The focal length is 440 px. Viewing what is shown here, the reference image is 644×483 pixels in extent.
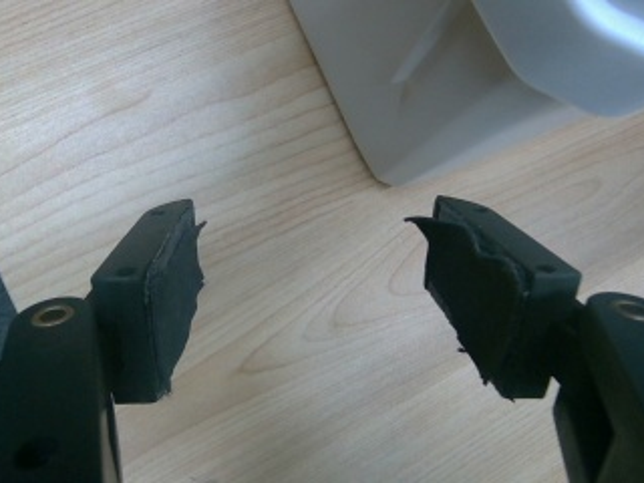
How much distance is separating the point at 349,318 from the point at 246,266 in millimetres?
53

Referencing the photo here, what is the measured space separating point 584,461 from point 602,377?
0.014 metres

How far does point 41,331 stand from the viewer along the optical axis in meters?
0.066

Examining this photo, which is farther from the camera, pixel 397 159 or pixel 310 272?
pixel 310 272

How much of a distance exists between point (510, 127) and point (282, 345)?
0.124 metres

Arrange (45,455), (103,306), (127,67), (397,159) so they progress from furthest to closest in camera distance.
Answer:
(127,67), (397,159), (103,306), (45,455)

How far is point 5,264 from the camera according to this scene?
17.4cm

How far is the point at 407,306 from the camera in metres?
0.208

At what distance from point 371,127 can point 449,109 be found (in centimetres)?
5.3

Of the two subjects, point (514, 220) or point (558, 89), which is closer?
point (558, 89)

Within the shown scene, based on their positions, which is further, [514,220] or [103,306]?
[514,220]

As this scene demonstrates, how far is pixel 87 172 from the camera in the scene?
0.185 metres

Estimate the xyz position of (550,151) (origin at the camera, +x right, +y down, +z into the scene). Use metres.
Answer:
(0.117, -0.046, 0.235)

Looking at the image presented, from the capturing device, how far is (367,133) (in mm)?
188

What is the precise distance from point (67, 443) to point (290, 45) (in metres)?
0.203

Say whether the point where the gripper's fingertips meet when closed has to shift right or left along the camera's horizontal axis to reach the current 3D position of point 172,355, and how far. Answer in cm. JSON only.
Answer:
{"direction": "left", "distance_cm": 2.6}

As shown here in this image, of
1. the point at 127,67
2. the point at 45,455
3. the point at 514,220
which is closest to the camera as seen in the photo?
the point at 45,455

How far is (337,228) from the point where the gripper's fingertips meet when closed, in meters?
0.099

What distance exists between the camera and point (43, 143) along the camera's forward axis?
18.3 centimetres

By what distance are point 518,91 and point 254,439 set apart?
0.164m

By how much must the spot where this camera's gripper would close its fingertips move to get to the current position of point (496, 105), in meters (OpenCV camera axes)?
(0.051, -0.031, 0.012)

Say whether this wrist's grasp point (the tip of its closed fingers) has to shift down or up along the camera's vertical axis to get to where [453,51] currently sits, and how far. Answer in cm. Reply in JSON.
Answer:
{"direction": "up", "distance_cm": 4.6}

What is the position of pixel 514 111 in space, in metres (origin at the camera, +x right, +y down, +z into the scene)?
(0.051, -0.035, 0.120)

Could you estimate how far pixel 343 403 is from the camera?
7.75 inches

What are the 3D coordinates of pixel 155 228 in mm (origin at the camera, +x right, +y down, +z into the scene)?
(-37, -3, 93)

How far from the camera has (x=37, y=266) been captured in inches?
6.94

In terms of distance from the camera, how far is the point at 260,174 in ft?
0.661
